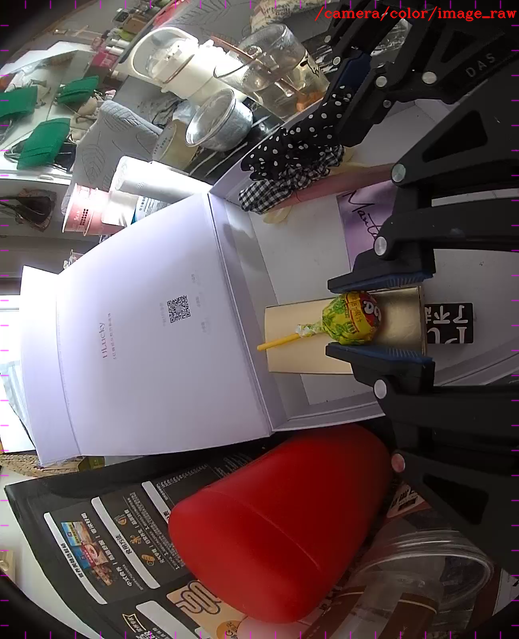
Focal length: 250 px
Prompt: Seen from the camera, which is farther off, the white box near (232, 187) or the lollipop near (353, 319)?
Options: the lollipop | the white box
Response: the white box

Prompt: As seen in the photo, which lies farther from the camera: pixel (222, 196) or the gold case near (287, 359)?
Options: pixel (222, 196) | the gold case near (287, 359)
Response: pixel (222, 196)

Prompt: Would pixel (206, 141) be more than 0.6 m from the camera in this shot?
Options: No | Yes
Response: No

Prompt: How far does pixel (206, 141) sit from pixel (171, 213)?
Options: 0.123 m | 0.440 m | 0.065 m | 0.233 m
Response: 0.123 m

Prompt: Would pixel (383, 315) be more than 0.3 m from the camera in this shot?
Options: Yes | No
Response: No

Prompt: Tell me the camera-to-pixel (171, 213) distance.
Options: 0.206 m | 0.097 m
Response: 0.206 m

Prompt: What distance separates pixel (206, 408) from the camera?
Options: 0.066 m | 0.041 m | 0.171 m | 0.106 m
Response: 0.171 m

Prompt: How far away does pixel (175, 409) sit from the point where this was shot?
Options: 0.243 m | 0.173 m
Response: 0.173 m

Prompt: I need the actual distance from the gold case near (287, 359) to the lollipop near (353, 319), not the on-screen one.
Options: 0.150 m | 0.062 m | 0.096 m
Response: 0.062 m

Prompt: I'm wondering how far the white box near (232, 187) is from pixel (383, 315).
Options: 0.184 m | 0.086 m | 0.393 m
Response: 0.184 m

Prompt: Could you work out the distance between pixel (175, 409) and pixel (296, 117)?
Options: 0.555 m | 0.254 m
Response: 0.254 m

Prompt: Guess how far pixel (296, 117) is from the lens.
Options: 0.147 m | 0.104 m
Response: 0.147 m

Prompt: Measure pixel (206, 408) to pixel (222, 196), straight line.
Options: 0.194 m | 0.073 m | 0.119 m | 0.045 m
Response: 0.194 m

